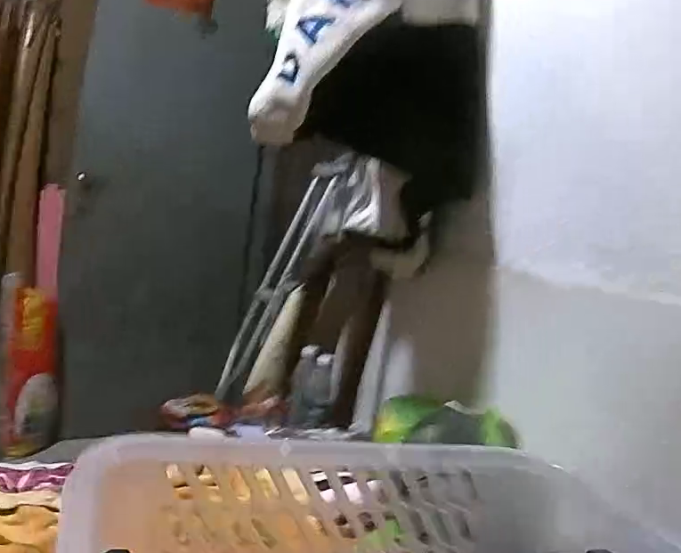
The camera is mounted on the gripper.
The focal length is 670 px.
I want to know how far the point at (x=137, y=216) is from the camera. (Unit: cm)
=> Roughly 250.0 cm
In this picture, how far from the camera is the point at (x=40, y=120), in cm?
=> Roughly 235.2 cm
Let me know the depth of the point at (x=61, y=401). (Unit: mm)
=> Roughly 2402 mm
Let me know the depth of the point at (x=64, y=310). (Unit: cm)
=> Roughly 240.6 cm
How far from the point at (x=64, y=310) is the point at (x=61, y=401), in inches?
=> Roughly 14.0 in
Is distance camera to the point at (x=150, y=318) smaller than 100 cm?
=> No
